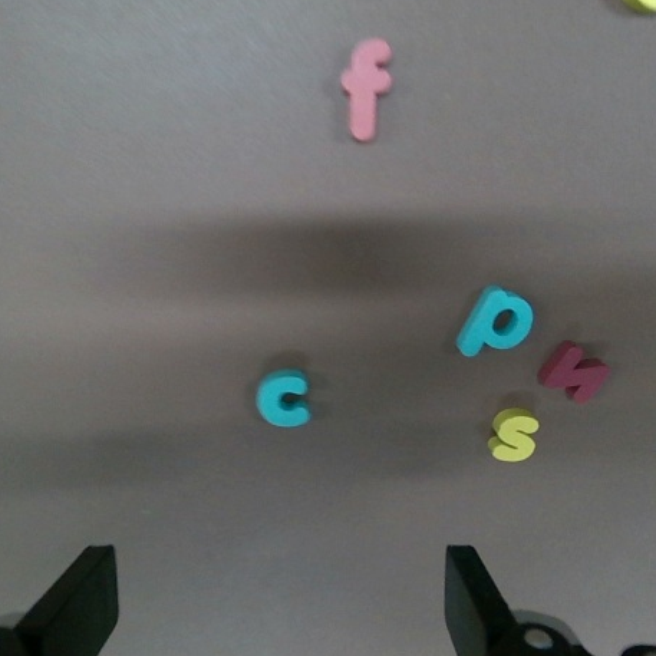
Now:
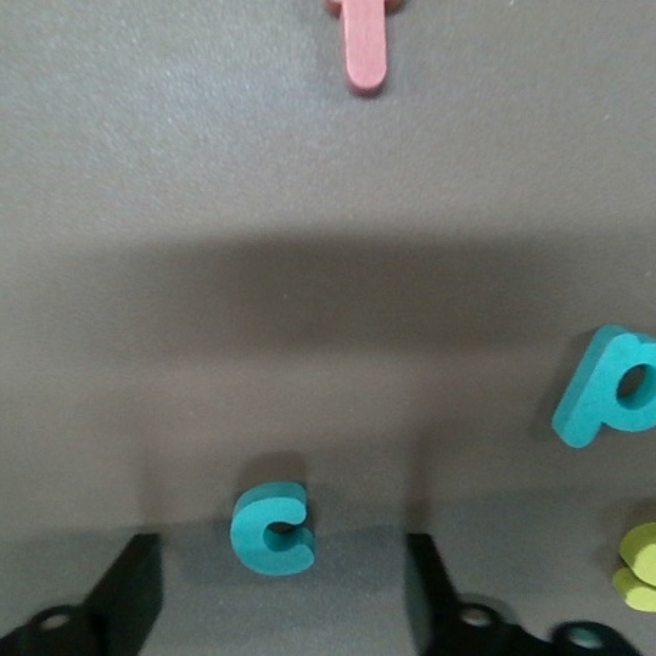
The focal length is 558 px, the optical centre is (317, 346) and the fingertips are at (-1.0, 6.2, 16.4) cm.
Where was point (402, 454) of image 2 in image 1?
[366, 357]
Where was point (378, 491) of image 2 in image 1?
[349, 379]
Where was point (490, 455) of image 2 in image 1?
[418, 360]
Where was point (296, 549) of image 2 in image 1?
[298, 410]
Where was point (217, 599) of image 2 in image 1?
[243, 441]
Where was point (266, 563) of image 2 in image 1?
[277, 418]
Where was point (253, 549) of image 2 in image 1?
[270, 408]
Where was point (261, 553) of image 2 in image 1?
[275, 411]
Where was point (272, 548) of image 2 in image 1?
[282, 409]
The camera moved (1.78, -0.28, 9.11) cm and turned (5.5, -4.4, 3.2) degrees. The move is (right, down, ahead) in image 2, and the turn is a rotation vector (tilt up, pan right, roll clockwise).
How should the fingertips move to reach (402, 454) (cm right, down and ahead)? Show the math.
Same point in image 1: (366, 357)
Lens distortion: small
Without the rotation = (366, 357) rotated by (-5.5, 4.4, -3.2) degrees = (412, 407)
Disparity in y = 407 - 454 = -47 px
Pixels from centre = 407 - 346 = 61 px
Depth = (focal length × move down - pixels from centre × move ahead) / disparity = (558 × (-0.28) - 61 × 9.11) / (-47) = (-156.24 - 555.71) / (-47) = -711.95 / (-47) = 15.1 cm
Right of the camera = (x - centre x) × depth / focal length = (402 - 317) × 15.1 / 558 = 2.3 cm
Down from the camera = (y - centre y) × depth / focal length = (454 - 346) × 15.1 / 558 = 2.9 cm
Offset = (right, down, depth) - fingertips = (2.3, 2.9, 15.1) - (-1.0, 6.2, 16.4) = (3.3, -3.3, -1.3) cm
Between the fingers? no
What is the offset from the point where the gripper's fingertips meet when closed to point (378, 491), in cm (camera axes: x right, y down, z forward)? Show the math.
Same point in image 1: (349, 379)
Lens distortion: small
Without the rotation = (349, 379) rotated by (-5.5, 4.4, -3.2) degrees = (396, 431)
Disparity in y = 431 - 491 = -60 px
Pixels from centre = 431 - 346 = 85 px
Depth = (focal length × move down - pixels from centre × move ahead) / disparity = (558 × (-0.28) - 85 × 9.11) / (-60) = (-156.24 - 774.35) / (-60) = -930.59 / (-60) = 15.5 cm
Right of the camera = (x - centre x) × depth / focal length = (378 - 317) × 15.5 / 558 = 1.7 cm
Down from the camera = (y - centre y) × depth / focal length = (491 - 346) × 15.5 / 558 = 4.0 cm
Offset = (right, down, depth) - fingertips = (1.7, 4.0, 15.5) - (-1.0, 6.2, 16.4) = (2.7, -2.2, -0.9) cm
Between the fingers? no
